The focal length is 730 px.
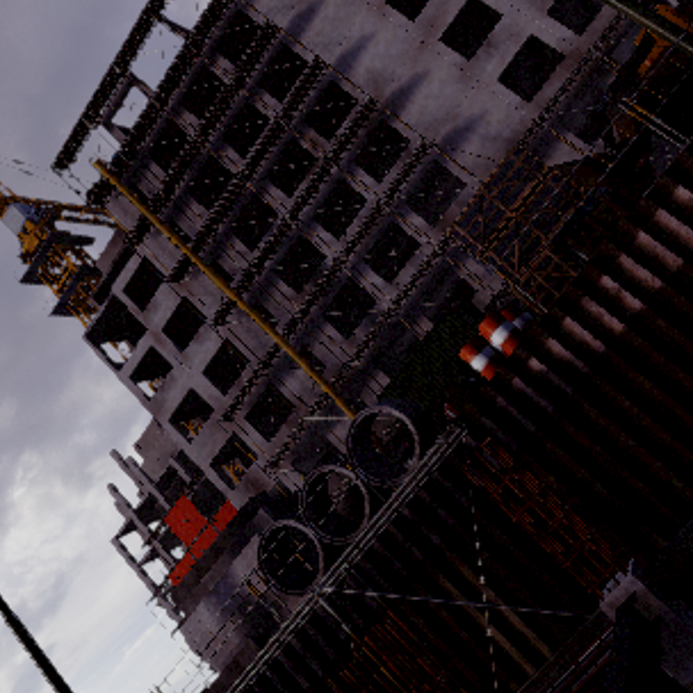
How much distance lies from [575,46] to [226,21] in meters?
20.9

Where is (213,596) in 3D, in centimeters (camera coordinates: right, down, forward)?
(-373, 683, 2119)

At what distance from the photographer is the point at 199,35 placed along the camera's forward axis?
42.6m

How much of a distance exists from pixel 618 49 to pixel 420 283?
1600 cm

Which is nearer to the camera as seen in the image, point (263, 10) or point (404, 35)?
point (404, 35)

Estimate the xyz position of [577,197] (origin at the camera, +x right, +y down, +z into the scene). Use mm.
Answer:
(4560, -3008, 14147)

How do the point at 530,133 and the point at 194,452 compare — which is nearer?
the point at 530,133

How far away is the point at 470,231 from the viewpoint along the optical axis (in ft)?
49.4

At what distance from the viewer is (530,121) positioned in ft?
119

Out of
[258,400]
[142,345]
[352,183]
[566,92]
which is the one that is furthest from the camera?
[142,345]

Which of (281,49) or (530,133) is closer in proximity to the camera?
(530,133)

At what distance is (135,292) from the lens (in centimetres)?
4989

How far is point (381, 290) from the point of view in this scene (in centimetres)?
4028

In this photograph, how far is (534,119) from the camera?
113ft

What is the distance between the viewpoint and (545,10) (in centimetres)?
3551

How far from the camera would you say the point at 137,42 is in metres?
44.8

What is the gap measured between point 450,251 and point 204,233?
589 inches

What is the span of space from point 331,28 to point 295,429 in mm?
22862

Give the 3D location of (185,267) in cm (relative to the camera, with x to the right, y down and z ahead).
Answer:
(-987, -506, 4453)

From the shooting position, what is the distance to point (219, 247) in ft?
138

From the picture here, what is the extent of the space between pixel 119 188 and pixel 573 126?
27.2 m

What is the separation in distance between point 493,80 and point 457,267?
993 cm

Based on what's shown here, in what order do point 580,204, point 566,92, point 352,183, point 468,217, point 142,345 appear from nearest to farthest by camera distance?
1. point 580,204
2. point 468,217
3. point 566,92
4. point 352,183
5. point 142,345
